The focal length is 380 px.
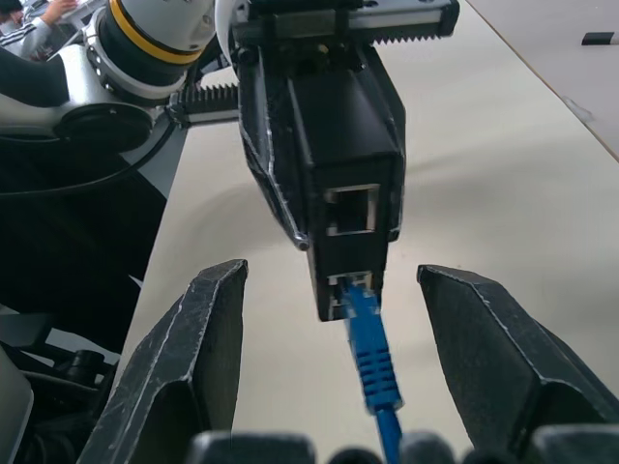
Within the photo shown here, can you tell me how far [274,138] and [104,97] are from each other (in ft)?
0.69

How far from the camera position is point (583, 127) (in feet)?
0.96

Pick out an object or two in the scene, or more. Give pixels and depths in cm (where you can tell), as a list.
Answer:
- blue Ethernet cable [369,349]
- box [343,145]: 8.4 cm

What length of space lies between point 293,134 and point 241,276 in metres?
0.04

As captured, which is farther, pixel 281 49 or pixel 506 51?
pixel 506 51

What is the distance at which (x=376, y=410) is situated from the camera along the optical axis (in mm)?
77

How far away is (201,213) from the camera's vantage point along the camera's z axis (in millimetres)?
376

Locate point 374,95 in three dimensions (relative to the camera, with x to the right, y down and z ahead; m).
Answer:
(0.019, -0.036, 0.101)

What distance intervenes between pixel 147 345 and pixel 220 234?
288 mm

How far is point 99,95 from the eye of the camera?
0.25 metres

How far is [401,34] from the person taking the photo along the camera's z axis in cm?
11.9

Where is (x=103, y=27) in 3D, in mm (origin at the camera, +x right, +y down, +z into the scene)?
(-119, -121, 224)

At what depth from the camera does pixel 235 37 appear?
0.11 meters

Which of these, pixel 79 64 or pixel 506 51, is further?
pixel 506 51

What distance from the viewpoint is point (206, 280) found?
84 millimetres

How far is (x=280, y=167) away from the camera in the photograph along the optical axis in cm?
9.3

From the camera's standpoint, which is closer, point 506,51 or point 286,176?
point 286,176

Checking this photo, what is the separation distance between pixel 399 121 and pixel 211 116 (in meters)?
0.07
